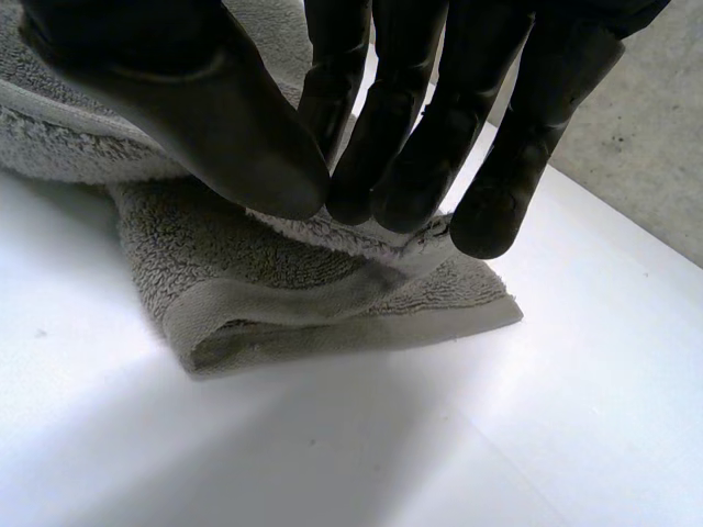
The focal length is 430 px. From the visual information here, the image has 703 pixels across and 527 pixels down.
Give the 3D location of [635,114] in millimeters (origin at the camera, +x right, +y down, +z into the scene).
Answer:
(381, -192, 567)

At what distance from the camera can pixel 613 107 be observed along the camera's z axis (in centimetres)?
58.2

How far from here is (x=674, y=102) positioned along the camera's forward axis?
539mm

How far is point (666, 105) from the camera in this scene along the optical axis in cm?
54.5

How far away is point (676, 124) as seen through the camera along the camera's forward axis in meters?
0.54

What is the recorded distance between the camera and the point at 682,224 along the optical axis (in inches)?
22.10

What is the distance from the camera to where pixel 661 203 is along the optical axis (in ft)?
1.87

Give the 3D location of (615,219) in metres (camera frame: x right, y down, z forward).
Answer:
(0.356, -0.054, 0.570)

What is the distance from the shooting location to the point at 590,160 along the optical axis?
0.61 meters

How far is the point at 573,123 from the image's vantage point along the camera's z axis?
0.62 metres

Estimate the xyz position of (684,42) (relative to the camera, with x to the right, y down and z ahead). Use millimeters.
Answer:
(409, -264, 521)

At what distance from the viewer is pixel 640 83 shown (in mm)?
557
